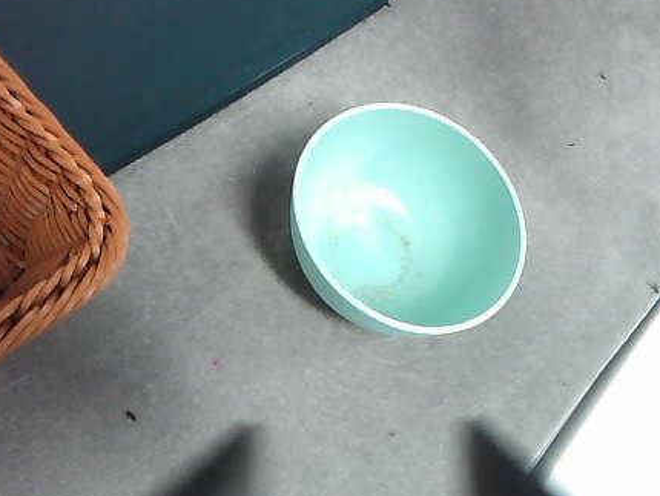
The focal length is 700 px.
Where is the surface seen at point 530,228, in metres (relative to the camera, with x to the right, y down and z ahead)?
(0.122, -0.012, 0.420)

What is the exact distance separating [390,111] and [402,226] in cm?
7.0

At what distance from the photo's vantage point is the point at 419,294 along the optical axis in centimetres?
37.1

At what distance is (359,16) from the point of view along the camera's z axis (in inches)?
17.19

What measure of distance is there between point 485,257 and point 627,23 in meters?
0.28

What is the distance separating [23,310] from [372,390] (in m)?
0.17

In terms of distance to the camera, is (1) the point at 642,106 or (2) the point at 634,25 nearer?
(1) the point at 642,106

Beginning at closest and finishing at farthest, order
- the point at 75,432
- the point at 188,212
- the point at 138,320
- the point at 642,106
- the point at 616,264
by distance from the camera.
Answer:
the point at 75,432 < the point at 138,320 < the point at 188,212 < the point at 616,264 < the point at 642,106

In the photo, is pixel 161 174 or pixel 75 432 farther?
pixel 161 174

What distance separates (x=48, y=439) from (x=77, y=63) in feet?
0.61

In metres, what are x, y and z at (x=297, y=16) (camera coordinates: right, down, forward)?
(-0.019, -0.137, 0.420)

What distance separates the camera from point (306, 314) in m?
0.35

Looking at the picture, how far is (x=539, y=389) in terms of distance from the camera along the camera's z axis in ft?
1.23

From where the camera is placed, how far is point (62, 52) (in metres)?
0.36

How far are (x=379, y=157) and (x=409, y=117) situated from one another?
2.8 cm

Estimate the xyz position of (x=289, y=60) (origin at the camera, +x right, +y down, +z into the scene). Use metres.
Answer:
(-0.023, -0.107, 0.404)

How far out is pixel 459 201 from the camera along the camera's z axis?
0.38m

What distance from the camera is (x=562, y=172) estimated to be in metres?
0.45

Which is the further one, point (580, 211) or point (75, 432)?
point (580, 211)

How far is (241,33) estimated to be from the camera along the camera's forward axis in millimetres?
401

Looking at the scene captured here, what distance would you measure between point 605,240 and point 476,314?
6.00 inches

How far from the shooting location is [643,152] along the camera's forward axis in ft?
1.57

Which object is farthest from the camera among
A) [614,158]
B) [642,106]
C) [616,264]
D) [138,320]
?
[642,106]
